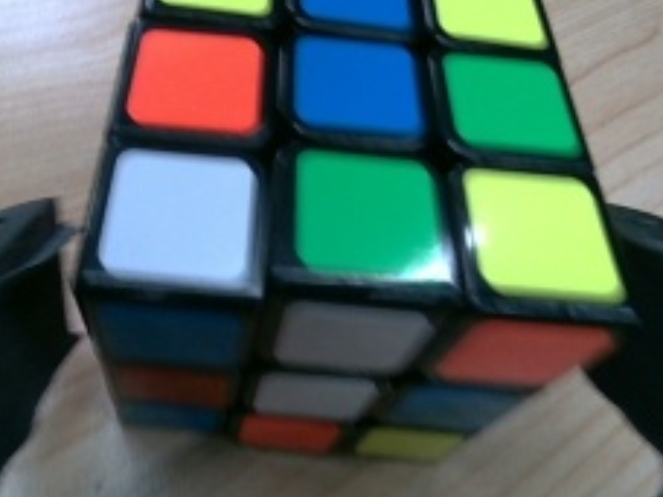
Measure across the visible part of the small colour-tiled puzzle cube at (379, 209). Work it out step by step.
Actual size ~ 5.1 cm
Opposite edges: (99, 171), (612, 241)
Apparent size = sqrt((612 - 99)**2 + (241 - 171)**2) = 518 px
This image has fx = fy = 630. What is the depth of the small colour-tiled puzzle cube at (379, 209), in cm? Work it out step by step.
Depth = focal length * actual size / apparent size = 630 * 5.1 / 518 = 6.2 cm
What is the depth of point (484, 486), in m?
0.108
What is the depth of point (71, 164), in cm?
13.5
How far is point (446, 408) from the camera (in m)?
0.086
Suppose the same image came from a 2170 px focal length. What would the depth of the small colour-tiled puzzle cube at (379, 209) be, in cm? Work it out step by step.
Depth = focal length * actual size / apparent size = 2170 * 5.1 / 518 = 21.4 cm
